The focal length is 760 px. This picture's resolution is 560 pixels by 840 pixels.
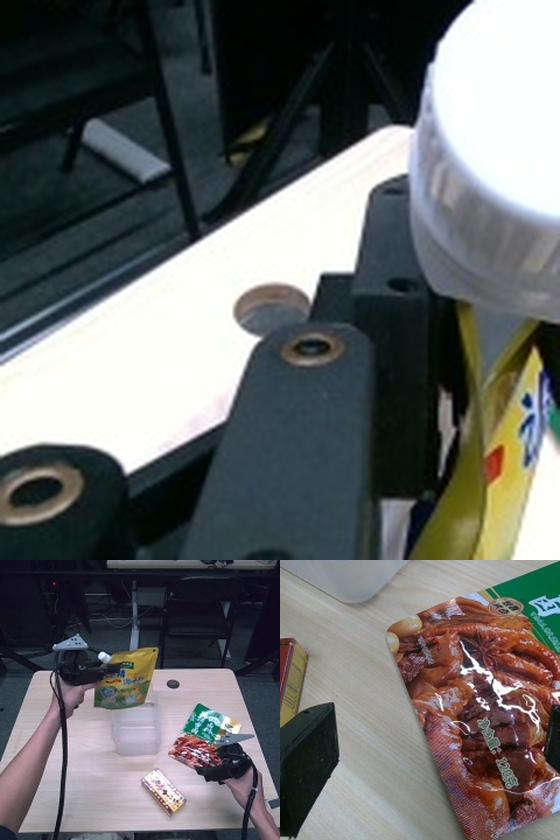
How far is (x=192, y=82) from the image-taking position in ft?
6.456

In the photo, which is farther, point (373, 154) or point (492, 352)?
point (373, 154)

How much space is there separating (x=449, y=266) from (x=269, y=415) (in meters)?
0.024

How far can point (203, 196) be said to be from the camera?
1613mm

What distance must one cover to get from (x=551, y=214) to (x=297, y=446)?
28 millimetres

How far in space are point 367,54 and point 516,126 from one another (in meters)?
1.480

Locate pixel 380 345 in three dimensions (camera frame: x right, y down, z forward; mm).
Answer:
(11, 7, 83)

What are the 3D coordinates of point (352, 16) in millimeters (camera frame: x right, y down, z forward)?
(139, -507, 1424)

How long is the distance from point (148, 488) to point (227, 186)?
158.5cm

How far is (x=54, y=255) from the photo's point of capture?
1.482 metres

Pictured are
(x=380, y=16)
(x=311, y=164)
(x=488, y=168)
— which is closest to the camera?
(x=488, y=168)

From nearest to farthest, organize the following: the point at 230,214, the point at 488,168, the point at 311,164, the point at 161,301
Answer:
the point at 488,168, the point at 161,301, the point at 230,214, the point at 311,164

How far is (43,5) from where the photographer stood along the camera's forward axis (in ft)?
4.252

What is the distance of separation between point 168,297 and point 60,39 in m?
0.827

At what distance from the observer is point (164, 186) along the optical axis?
164.1cm

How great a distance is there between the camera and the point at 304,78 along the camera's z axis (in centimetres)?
151.5

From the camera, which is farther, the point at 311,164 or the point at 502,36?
the point at 311,164

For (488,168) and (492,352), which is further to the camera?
(492,352)

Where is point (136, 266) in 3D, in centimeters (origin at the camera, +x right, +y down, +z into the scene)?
(-25.0, -2.8, 145.7)

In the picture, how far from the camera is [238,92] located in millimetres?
1482

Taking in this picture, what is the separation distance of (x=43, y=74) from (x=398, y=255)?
3.740 feet

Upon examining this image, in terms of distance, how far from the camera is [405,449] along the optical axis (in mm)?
86

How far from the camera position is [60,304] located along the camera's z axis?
4.563ft
